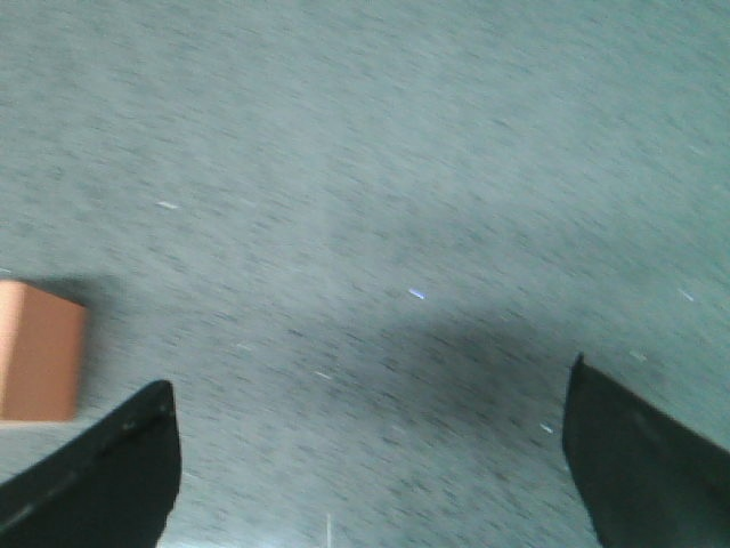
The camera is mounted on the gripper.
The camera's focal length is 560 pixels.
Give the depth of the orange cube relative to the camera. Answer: 10.1 inches
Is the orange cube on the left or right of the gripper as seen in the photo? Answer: left
